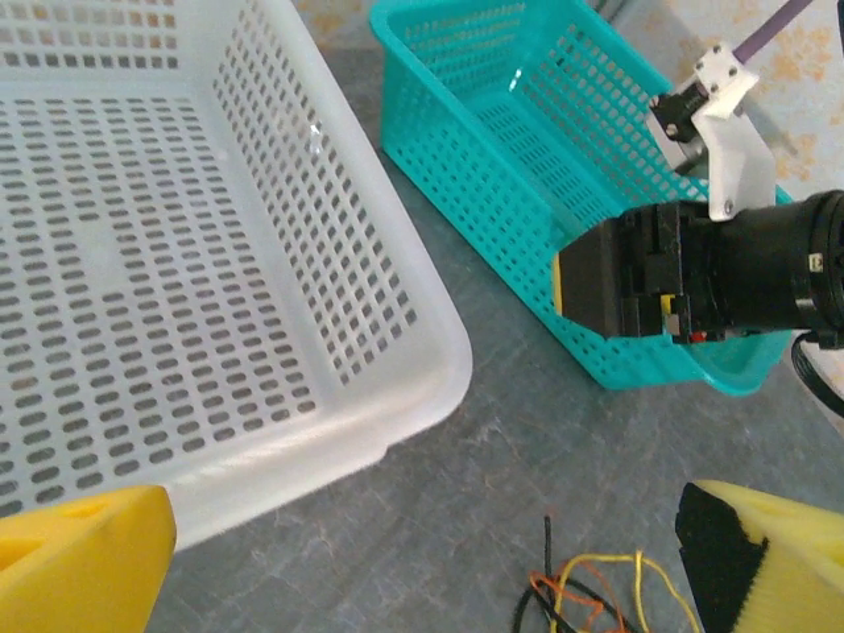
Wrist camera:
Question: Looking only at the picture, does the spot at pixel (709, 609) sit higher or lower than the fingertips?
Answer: lower

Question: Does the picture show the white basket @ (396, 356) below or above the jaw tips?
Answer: above

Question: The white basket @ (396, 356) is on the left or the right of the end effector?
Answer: left

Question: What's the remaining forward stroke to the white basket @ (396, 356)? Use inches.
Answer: 6 in

